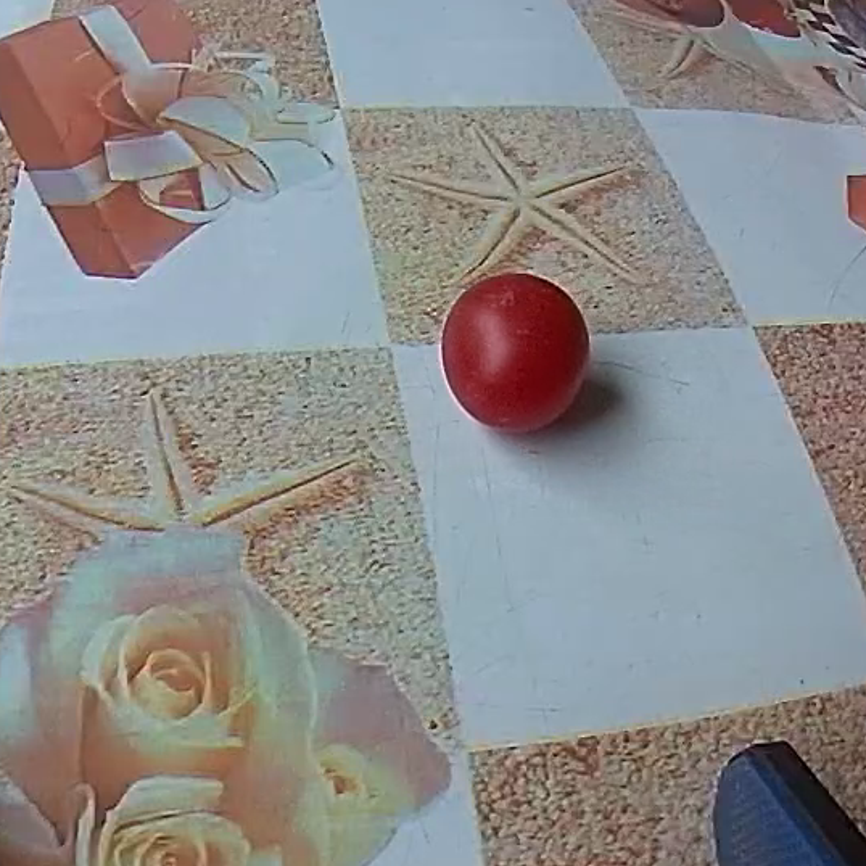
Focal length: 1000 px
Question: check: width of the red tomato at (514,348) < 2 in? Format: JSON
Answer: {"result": true}

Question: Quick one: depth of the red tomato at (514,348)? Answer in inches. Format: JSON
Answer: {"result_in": 5.3}

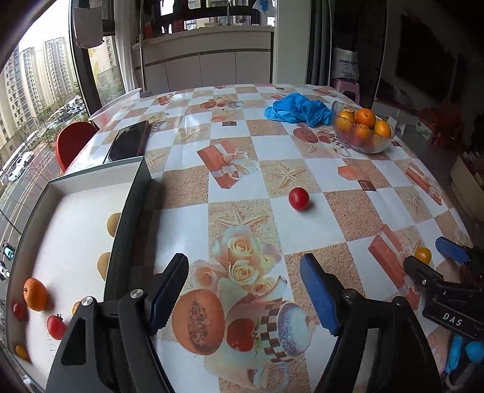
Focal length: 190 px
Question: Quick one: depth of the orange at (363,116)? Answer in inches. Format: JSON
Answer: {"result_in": 10.0}

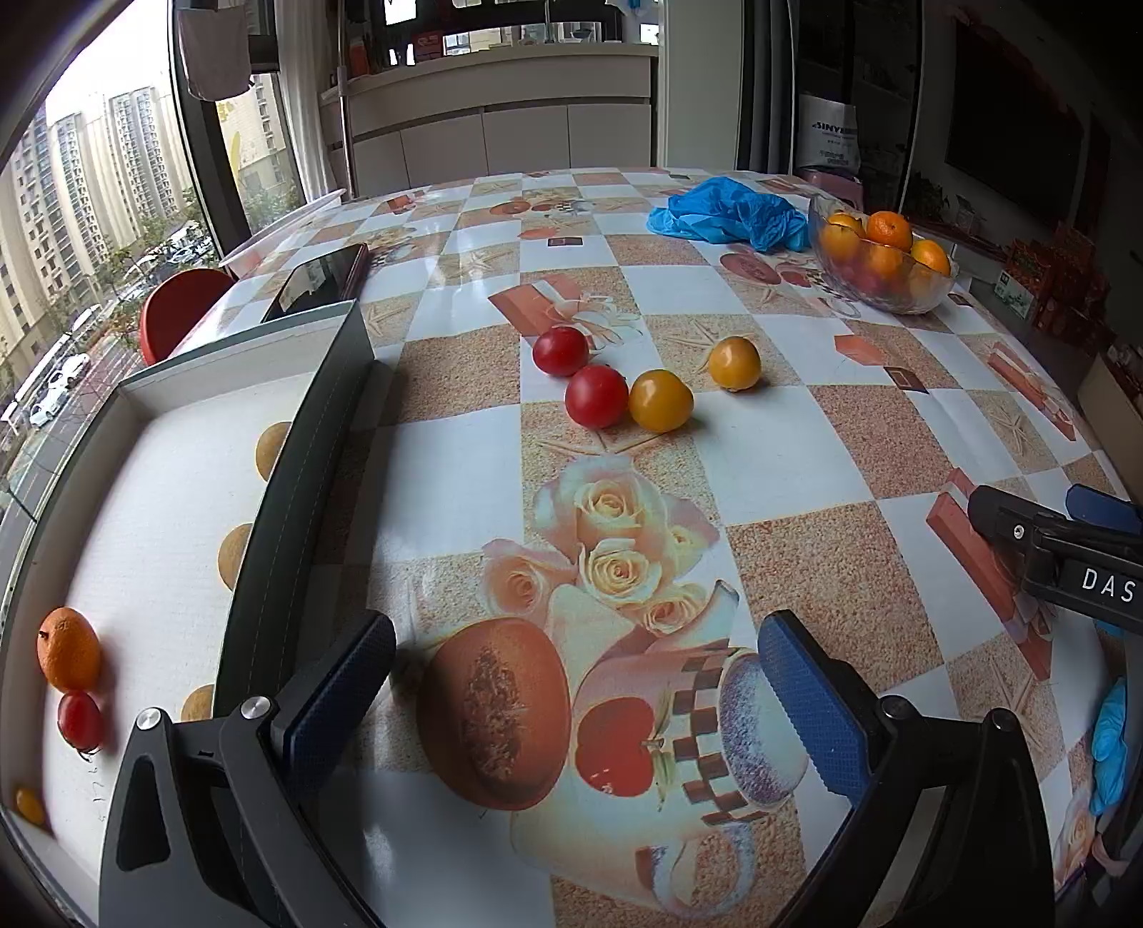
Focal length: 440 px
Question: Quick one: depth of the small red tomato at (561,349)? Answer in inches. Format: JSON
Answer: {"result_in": 6.8}

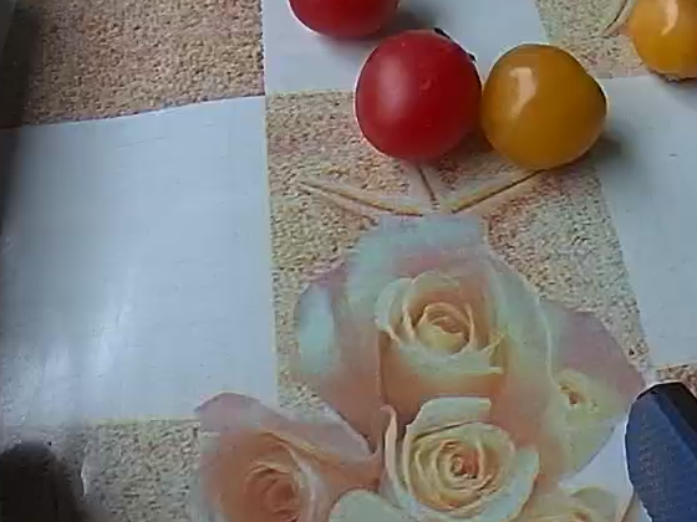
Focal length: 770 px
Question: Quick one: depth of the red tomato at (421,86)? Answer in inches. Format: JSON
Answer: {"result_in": 5.3}

